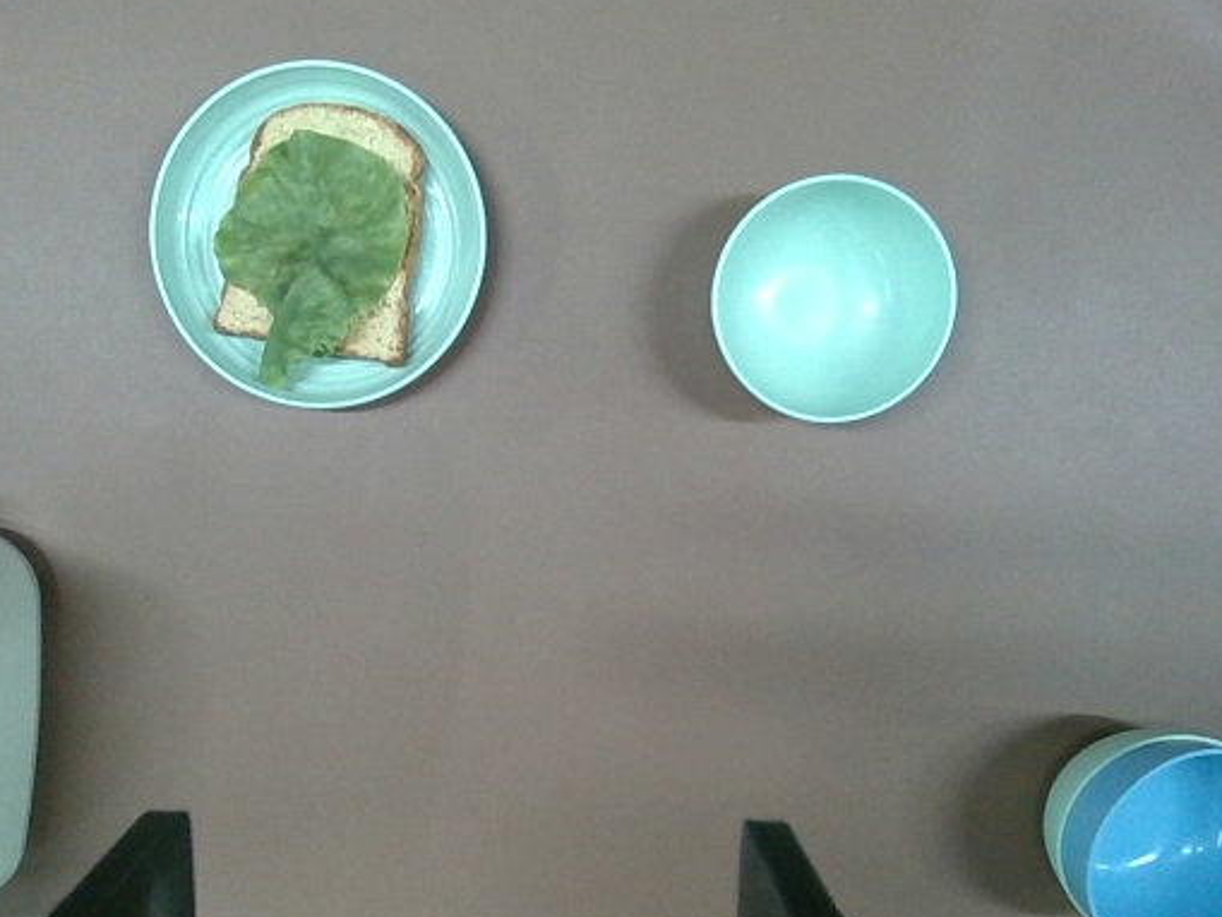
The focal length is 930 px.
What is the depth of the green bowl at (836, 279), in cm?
51.2
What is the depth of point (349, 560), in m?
0.59
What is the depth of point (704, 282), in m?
0.57
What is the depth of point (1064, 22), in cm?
54.1
